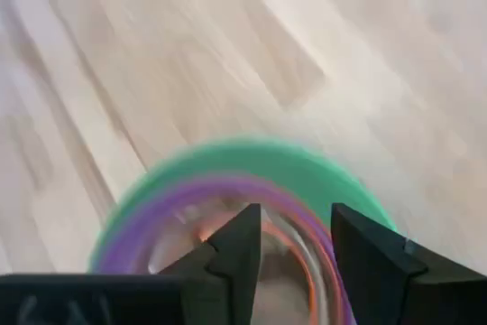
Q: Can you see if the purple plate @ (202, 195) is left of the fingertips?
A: Yes
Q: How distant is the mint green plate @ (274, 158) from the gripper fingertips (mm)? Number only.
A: 115
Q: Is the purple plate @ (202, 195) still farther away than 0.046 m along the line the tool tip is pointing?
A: Yes
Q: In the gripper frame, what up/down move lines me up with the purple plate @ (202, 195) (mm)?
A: down 49
